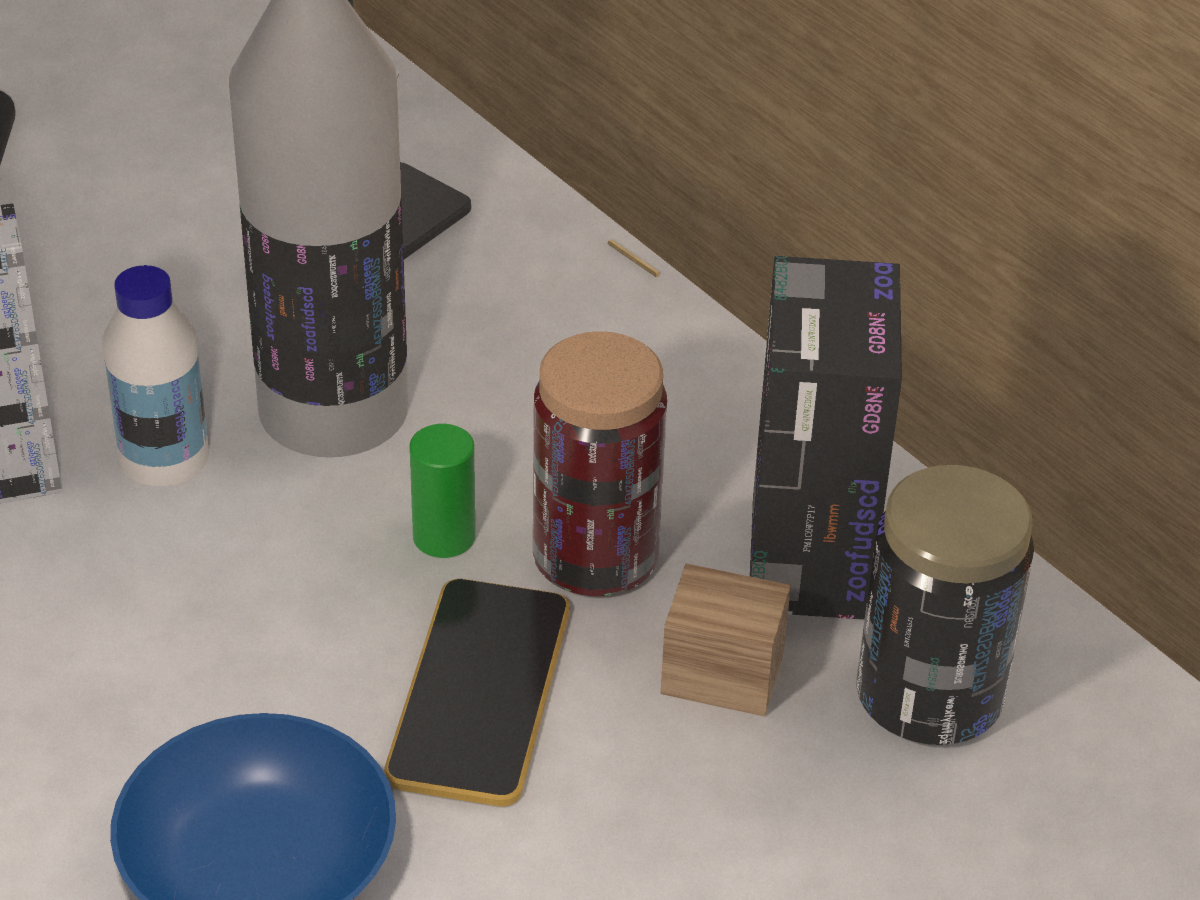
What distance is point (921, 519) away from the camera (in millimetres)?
1268

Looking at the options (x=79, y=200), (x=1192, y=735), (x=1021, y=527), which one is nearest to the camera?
(x=1021, y=527)

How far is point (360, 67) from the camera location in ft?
4.37

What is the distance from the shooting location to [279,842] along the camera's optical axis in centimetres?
127.9

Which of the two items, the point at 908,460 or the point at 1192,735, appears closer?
the point at 1192,735

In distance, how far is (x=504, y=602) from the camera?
1.40 meters

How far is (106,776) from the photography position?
4.303 ft

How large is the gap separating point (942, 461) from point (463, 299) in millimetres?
529

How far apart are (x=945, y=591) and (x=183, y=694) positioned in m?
0.40

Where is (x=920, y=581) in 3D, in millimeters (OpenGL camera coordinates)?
(156, -64, -1262)

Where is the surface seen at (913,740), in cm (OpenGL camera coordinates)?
(16.1, -15.0, -133.3)

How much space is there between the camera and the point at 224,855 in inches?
50.07

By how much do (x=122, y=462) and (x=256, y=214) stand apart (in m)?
0.18

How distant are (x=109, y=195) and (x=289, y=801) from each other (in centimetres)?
52.2

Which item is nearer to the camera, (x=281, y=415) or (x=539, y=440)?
(x=539, y=440)

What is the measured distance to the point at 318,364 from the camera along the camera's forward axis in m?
1.44

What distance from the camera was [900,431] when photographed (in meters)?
2.01
